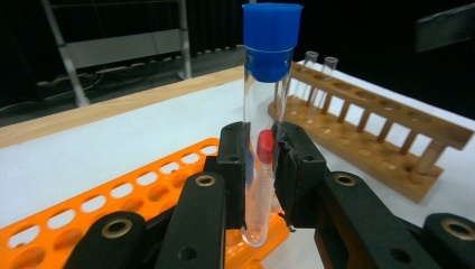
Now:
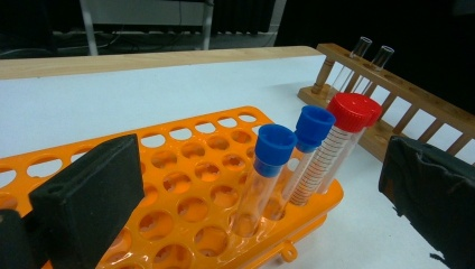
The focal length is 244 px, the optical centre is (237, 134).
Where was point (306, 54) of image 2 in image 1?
hidden
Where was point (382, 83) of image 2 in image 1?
[332, 92]
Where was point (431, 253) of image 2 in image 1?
hidden
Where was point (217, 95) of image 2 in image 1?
[189, 127]
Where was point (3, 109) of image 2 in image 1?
out of view
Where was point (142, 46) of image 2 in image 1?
[127, 80]
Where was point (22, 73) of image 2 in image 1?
[6, 141]
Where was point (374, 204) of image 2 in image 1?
hidden
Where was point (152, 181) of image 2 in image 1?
hidden
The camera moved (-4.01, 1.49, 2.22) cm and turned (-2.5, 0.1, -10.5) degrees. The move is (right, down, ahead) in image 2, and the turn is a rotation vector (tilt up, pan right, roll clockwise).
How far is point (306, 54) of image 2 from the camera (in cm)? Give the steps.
Same point in image 1: hidden, so can't triangulate
Depth ~ 59.4 cm
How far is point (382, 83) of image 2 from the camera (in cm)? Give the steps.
Same point in image 1: (332, 92)
Lens distortion: small
Without the rotation = (332, 92) rotated by (2.5, -0.1, 10.5) degrees = (339, 99)
Shift in x = 339 - 382 = -43 px
Pixels from centre = 339 - 237 = 102 px
Depth = (focal length * move right - pixels from centre * move ahead) / shift = (244 * (-4.01) - 102 * 2.22) / (-43) = (-978.44 - 226.44) / (-43) = -1204.88 / (-43) = 28.0 cm
